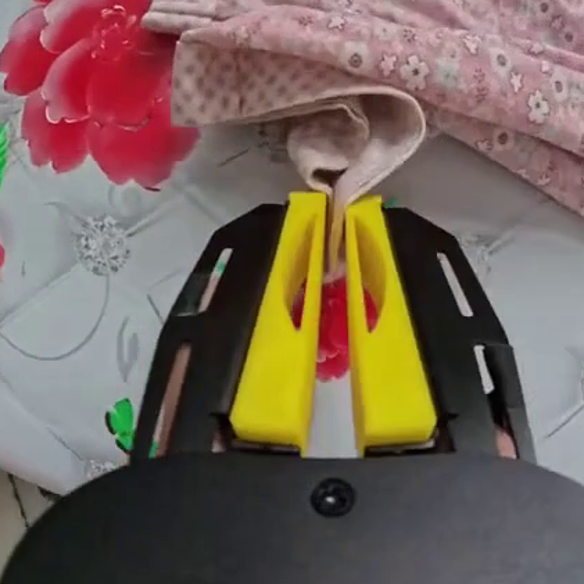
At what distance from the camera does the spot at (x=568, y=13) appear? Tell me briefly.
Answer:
Roughly 14.2 cm.
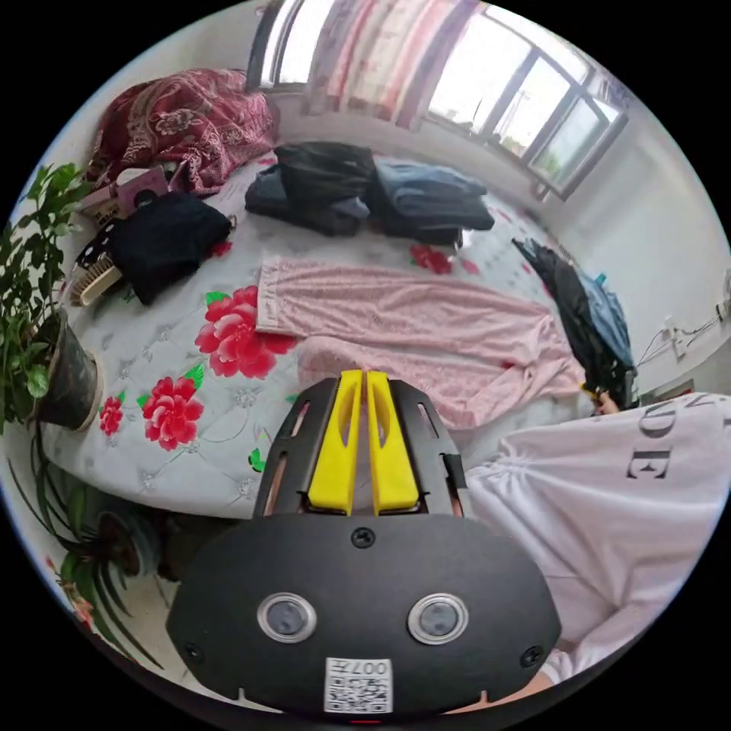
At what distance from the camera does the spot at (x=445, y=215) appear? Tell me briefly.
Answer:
Roughly 46.0 cm.
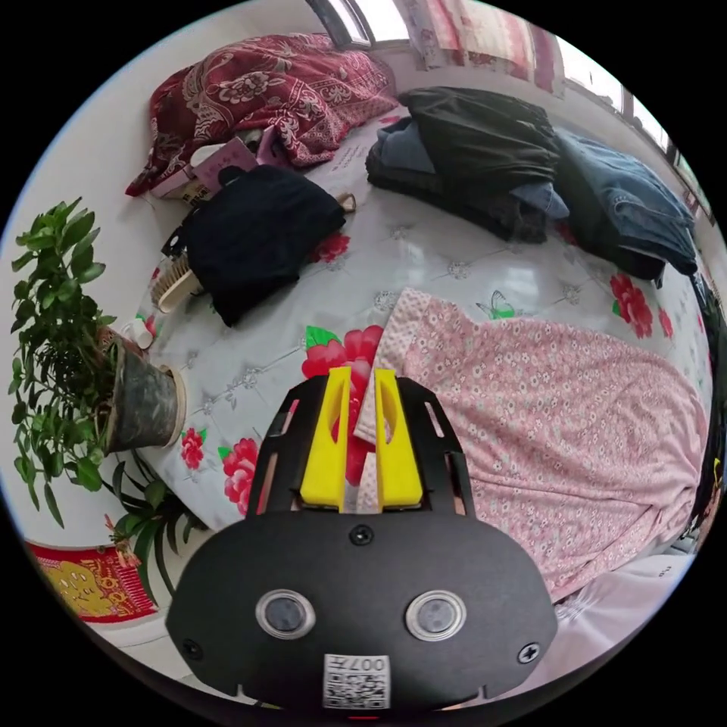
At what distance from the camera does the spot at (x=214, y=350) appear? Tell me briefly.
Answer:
Roughly 31.9 cm.
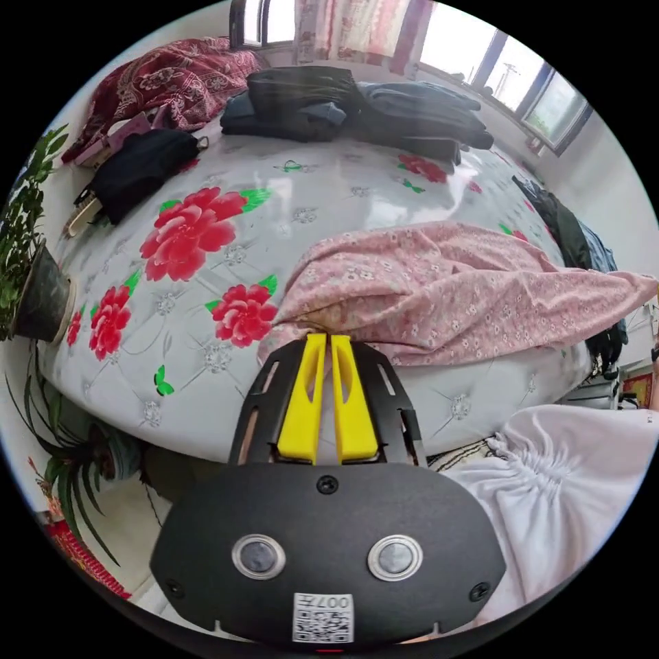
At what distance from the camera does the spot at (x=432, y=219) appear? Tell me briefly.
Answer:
Roughly 26.4 cm.
